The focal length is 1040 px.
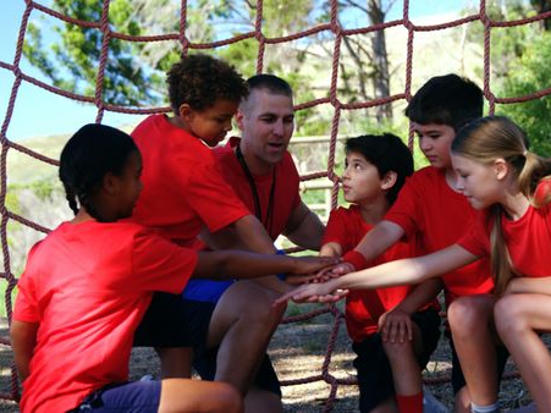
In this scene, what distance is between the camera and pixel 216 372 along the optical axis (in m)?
2.86

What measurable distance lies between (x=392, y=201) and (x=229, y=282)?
0.56 m

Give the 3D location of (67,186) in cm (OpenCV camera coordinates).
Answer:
(-50, -5, 253)

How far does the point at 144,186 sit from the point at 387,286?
2.41ft

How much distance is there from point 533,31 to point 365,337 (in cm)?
1367

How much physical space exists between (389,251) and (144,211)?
2.43 feet

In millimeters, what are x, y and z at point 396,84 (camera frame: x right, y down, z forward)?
(3600, -3618, 30989)

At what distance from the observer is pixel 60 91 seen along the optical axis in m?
3.66

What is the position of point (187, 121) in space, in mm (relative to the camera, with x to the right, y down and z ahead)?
(-252, -243, 2990)

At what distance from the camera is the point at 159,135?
9.72ft

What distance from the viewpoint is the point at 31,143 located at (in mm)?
34571

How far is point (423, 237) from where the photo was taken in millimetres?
3092

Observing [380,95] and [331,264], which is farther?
[380,95]

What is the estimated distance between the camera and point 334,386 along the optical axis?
3.40 m

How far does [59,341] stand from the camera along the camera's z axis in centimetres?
237

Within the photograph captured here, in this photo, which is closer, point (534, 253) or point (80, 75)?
point (534, 253)

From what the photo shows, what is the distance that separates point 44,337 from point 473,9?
48.4ft

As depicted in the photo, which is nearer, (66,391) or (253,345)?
(66,391)

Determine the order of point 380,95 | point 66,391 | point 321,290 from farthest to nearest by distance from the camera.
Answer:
1. point 380,95
2. point 321,290
3. point 66,391

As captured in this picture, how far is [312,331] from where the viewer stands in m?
5.41

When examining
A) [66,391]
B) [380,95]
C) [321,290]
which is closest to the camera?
[66,391]

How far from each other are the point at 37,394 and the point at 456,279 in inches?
49.4

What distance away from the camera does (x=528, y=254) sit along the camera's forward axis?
2699 millimetres
